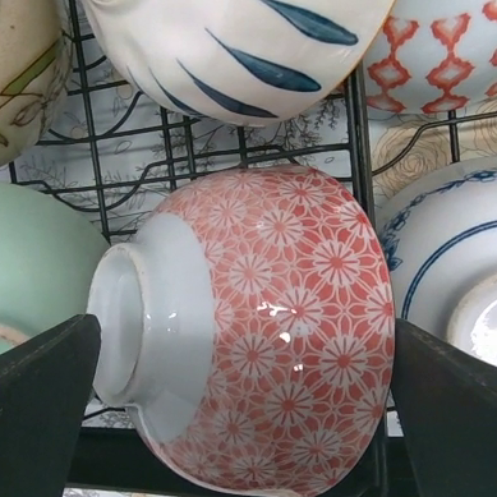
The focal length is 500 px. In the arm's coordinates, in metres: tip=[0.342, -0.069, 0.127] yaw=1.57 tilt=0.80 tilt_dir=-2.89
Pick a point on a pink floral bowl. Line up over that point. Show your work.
Pink floral bowl: pixel (244, 311)
Where the gripper would land: (239, 328)
Gap right in the image ≈ 0.008 m
Gap up in the image ≈ 0.011 m
Image right, in the arm's axes = (cos(yaw), sin(yaw)) = (cos(1.57), sin(1.57)) = (0.001, 1.000)
Image up, in the arm's axes = (-sin(yaw), cos(yaw)) = (-1.000, 0.001)
Move = gap right × image right + gap up × image up = 0.008 × (0.001, 1.000) + 0.011 × (-1.000, 0.001) = (-0.011, 0.008) m
Goal = tip + move = (0.342, -0.069) + (-0.011, 0.008) = (0.331, -0.061) m
Length of the move = √((-0.011)² + 0.008²) = 0.014 m
Lined up before the move (within 0.02 m)? 0.014 < 0.02, so yes
